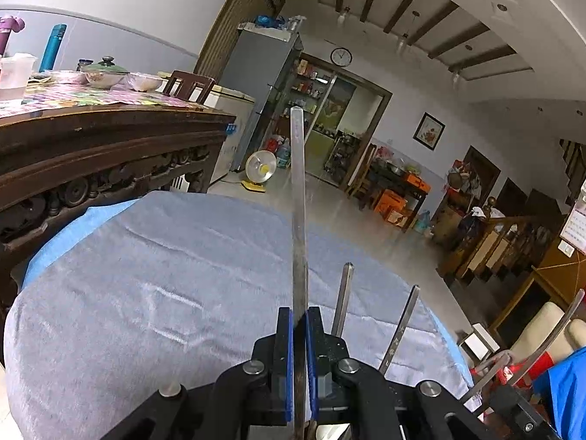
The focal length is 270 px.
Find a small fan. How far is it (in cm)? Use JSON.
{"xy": [262, 163], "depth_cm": 260.0}
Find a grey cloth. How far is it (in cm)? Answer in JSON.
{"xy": [170, 292], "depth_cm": 35.1}
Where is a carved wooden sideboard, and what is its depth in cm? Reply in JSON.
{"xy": [122, 163], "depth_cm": 44.1}
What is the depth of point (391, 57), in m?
3.489
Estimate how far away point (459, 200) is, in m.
4.354
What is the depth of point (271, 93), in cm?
259.6
